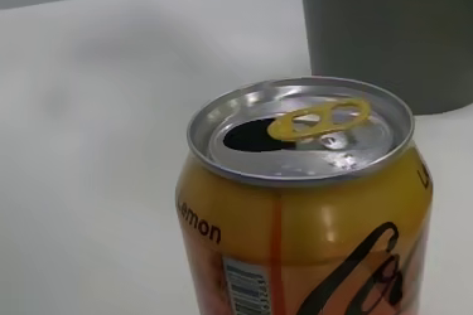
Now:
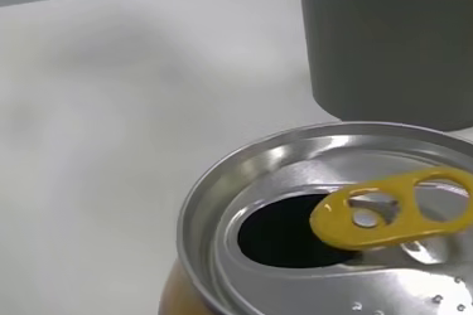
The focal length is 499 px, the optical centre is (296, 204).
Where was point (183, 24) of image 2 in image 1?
[199, 20]
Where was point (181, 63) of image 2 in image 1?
[196, 55]
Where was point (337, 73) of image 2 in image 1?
[333, 62]
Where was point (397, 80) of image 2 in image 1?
[385, 67]
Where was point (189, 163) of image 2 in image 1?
hidden
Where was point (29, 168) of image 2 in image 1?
[64, 143]
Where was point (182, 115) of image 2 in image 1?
[196, 100]
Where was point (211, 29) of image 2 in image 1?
[224, 25]
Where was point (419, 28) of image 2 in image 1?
[402, 21]
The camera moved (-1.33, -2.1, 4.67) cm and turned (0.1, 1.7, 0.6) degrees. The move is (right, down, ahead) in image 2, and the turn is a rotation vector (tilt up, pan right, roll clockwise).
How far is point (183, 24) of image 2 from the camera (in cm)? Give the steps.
In image 1: (199, 20)
Lens distortion: small
With the camera's turn undone = (199, 20) rotated by (-0.1, -1.7, -0.6) degrees = (182, 21)
Shift in y = 21 − 24 = -3 px, too small to triangulate
Estimated depth ≈ 61.7 cm
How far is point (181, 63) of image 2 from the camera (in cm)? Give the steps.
In image 1: (196, 55)
Lens distortion: small
With the camera's turn undone = (196, 55) rotated by (-0.1, -1.7, -0.6) degrees = (179, 56)
Shift in y = 56 − 63 = -7 px, too small to triangulate
Estimated depth ≈ 50.4 cm
